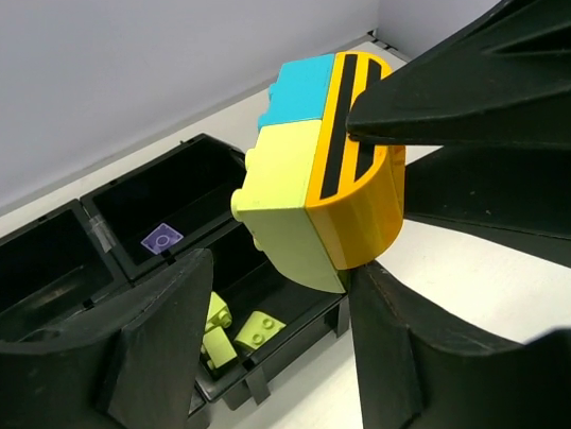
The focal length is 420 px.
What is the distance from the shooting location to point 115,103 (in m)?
0.536

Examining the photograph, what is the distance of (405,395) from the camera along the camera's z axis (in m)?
0.071

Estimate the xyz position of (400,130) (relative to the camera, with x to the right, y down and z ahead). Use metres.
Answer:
(0.027, -0.020, 0.097)

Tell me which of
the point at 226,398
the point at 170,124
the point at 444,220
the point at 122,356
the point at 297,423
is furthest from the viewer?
the point at 170,124

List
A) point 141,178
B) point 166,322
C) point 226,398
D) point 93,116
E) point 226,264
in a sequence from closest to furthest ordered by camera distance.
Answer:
point 166,322, point 226,398, point 226,264, point 141,178, point 93,116

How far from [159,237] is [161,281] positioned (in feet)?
1.089

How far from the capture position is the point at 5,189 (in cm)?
52.1

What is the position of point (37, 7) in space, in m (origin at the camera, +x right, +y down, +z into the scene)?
(-0.253, -0.211, 0.421)

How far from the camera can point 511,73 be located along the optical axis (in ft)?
0.288

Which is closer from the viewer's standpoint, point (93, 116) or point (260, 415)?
point (260, 415)

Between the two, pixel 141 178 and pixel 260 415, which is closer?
pixel 260 415

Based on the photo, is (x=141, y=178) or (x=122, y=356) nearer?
(x=122, y=356)

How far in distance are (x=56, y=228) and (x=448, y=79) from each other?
39.5cm

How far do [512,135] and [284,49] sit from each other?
612 millimetres

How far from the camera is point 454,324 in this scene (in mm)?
81

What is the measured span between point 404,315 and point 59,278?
0.431 metres

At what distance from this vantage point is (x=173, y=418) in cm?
10.5

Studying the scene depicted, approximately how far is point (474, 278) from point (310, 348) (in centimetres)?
17.5

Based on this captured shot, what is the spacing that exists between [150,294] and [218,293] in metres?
0.314

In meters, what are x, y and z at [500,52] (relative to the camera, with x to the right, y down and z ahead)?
(0.049, -0.037, 0.092)

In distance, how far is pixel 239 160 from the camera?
463 mm

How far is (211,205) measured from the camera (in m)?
0.480

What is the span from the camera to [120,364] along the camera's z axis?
0.073 metres
